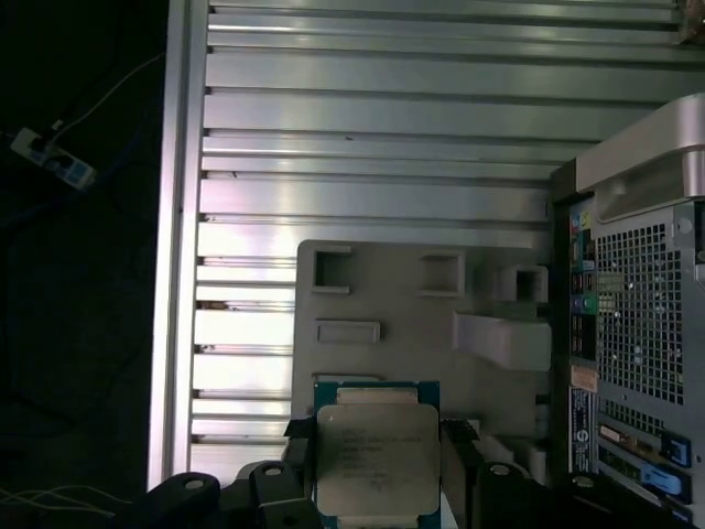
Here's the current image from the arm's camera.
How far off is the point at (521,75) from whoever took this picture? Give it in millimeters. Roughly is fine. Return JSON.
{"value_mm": 410}

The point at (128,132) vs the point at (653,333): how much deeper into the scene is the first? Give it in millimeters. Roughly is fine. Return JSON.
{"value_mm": 941}

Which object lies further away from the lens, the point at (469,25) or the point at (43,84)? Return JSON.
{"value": "point at (43,84)"}

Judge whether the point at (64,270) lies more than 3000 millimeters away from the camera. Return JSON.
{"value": false}

